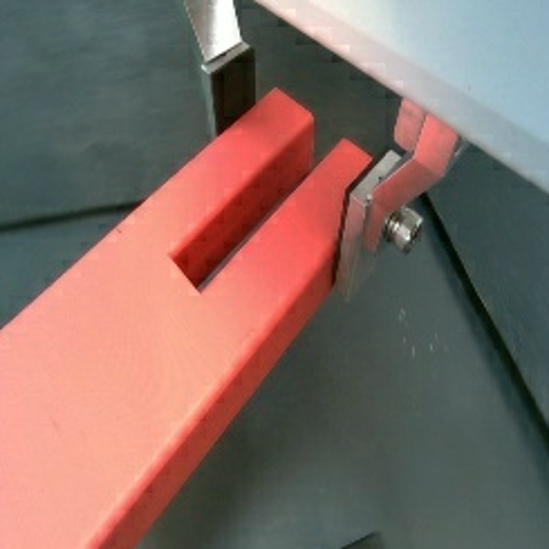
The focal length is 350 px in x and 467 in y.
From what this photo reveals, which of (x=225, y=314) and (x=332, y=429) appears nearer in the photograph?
(x=225, y=314)

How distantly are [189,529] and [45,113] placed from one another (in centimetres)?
23.9

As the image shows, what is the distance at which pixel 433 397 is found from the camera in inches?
8.53

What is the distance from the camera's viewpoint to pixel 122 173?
0.885ft

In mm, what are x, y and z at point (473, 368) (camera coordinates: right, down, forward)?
(130, 46, 226)

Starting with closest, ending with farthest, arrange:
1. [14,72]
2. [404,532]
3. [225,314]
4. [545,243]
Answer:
[225,314], [404,532], [545,243], [14,72]

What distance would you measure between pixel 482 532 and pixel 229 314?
0.171 m

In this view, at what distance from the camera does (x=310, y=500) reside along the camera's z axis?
188 millimetres

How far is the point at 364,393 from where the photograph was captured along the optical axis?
217mm

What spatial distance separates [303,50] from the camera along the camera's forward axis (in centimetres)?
27.8

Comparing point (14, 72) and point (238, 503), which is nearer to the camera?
point (238, 503)

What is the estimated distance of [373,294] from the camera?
0.251 m

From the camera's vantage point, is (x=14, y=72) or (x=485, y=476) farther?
(x=14, y=72)

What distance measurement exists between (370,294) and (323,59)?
0.483ft

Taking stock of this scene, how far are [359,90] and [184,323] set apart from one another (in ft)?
0.792

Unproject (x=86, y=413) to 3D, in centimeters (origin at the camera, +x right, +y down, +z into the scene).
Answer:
(-5.3, 2.9, 9.6)

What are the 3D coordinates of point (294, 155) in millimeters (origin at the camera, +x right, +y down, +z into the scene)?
(9, -39, 155)

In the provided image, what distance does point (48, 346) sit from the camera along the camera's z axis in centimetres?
10.4

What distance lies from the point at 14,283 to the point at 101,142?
0.324 ft

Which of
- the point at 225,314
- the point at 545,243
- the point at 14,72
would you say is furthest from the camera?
the point at 14,72

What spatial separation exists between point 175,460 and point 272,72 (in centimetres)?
24.1

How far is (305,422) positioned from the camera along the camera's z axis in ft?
0.680

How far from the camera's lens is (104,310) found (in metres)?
0.110
